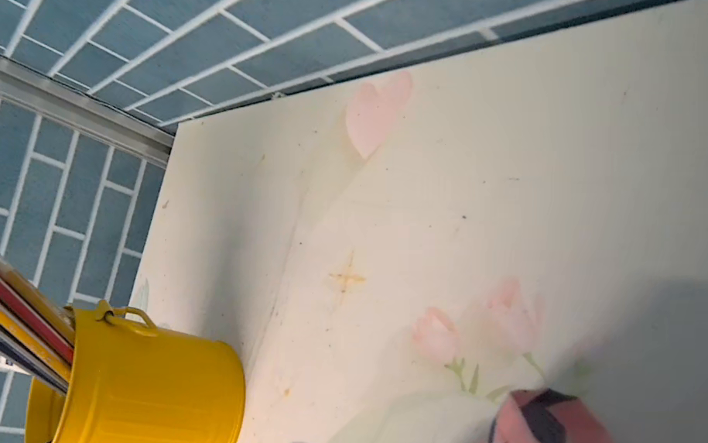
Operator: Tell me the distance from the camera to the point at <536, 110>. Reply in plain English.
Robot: Looks like 250mm.
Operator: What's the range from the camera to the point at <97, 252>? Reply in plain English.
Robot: Roughly 538mm from the viewpoint.
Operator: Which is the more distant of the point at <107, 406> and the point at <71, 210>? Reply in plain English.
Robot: It would be the point at <71, 210>.
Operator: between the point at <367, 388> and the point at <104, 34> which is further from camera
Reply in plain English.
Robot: The point at <104, 34> is further.
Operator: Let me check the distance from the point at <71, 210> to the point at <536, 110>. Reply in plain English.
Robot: Looks like 464mm.
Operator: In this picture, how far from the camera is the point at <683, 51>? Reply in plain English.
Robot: It's 217mm away.
